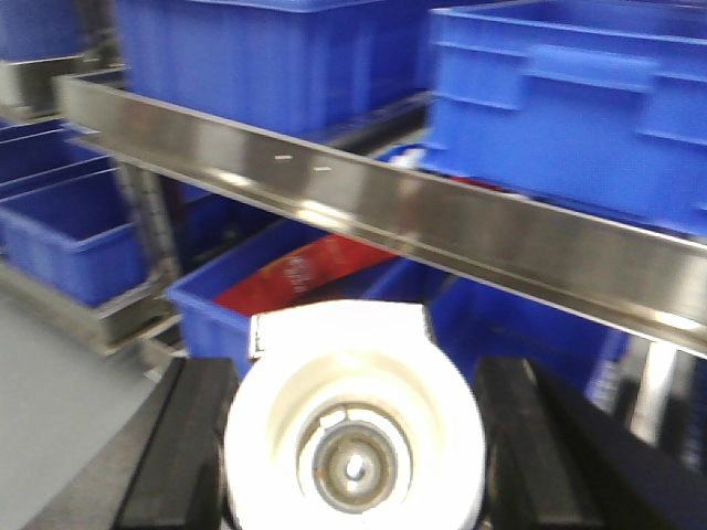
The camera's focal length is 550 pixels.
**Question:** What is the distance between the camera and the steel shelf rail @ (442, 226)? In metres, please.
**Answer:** 0.562 metres.

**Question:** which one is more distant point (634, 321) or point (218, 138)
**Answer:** Point (218, 138).

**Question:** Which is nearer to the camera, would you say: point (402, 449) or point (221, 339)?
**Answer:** Point (402, 449).

